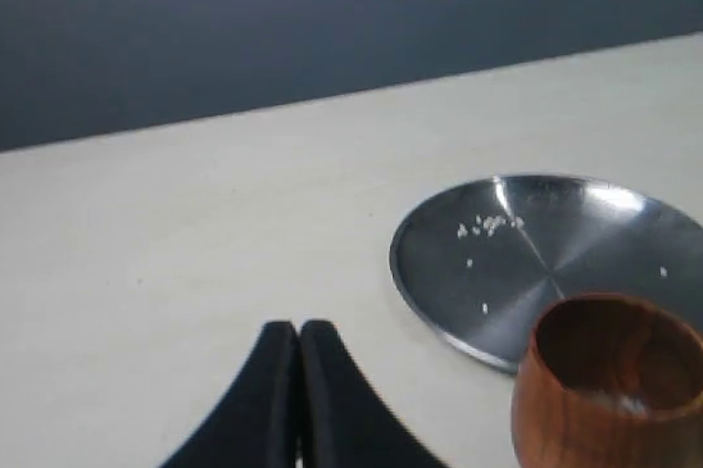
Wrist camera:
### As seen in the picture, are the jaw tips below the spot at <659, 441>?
No

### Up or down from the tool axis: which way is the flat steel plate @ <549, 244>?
Down

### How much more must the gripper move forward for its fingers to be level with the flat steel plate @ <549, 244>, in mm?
293 millimetres

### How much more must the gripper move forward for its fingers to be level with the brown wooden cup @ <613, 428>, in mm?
83 millimetres

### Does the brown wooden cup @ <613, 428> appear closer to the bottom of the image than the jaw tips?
Yes

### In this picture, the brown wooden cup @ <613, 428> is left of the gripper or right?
Right

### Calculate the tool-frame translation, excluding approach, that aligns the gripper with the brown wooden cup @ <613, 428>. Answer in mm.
113 millimetres right, then 83 millimetres down

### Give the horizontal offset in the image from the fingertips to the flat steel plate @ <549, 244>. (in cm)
17.5 centimetres right

